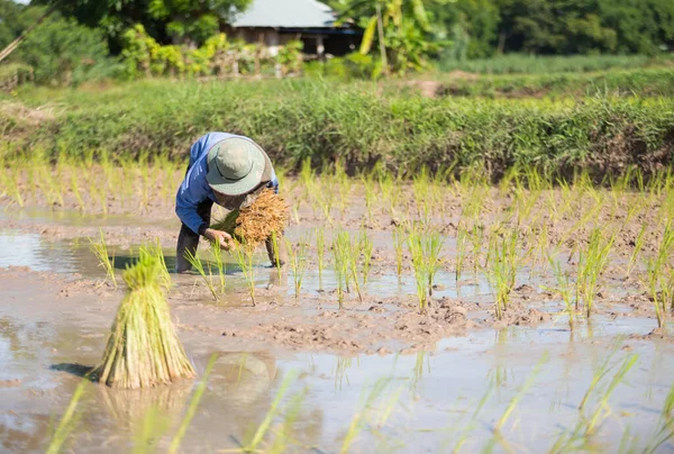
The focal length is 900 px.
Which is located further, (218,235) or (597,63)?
(597,63)

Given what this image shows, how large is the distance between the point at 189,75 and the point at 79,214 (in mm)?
10954

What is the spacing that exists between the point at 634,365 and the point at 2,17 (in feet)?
93.7

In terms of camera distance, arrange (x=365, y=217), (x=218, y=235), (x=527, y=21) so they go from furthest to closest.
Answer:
(x=527, y=21) > (x=365, y=217) > (x=218, y=235)

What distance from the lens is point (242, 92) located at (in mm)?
10961

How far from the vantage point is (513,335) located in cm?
419

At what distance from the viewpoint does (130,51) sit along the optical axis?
21.0 m

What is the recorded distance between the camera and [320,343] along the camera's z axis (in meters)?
4.06

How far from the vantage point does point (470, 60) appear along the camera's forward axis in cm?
3356

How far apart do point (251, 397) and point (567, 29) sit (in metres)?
35.4

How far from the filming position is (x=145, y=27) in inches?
872

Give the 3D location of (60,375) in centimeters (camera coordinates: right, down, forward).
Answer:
(-113, 61, 365)

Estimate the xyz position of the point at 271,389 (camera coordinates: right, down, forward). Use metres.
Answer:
(-0.26, 0.63, 3.51)

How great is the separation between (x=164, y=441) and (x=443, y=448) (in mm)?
930

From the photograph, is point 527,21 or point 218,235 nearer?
point 218,235

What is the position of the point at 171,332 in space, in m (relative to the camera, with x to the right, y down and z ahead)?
(-0.63, 0.40, 3.44)

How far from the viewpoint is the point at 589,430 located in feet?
9.98

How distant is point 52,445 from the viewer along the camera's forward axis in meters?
2.77

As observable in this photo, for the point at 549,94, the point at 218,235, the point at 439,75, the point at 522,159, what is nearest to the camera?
the point at 218,235

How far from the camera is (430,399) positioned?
11.1 ft

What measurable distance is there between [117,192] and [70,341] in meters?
4.85

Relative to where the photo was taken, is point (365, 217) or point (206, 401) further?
point (365, 217)

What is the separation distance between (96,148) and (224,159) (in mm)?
6721
